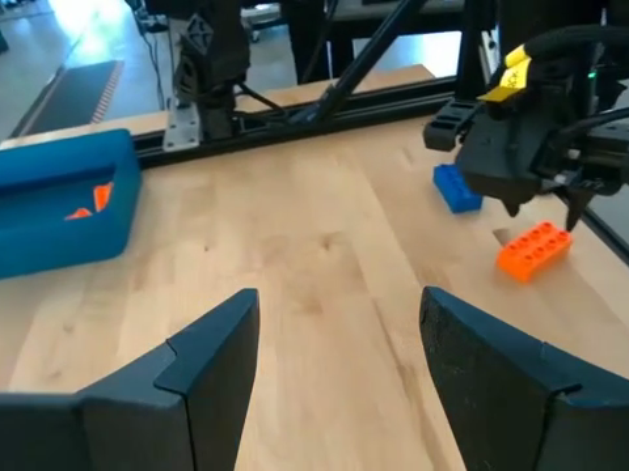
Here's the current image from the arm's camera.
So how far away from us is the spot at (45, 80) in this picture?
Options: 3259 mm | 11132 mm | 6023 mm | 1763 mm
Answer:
3259 mm
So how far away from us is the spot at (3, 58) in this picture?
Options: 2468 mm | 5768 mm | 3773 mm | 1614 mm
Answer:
3773 mm
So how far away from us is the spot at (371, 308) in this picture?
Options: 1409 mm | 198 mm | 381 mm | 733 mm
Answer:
381 mm
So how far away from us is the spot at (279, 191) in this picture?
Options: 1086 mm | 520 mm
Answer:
520 mm
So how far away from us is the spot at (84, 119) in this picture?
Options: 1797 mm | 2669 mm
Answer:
2669 mm
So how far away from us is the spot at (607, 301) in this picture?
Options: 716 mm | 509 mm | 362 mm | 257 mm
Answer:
362 mm
